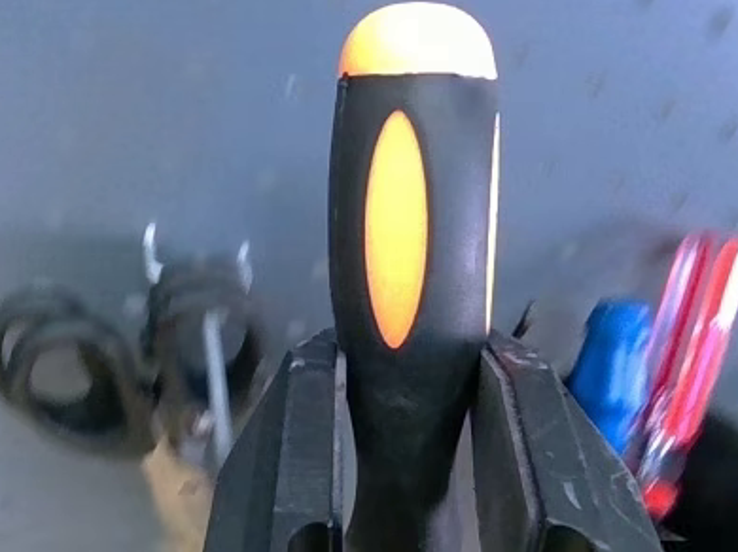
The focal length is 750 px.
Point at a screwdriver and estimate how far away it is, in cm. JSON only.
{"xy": [415, 120], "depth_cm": 10.3}
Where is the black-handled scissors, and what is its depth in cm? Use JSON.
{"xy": [44, 318], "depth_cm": 18.2}
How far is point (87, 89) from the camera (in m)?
0.173
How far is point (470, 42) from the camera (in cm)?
10.5
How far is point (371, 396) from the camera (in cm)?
11.6
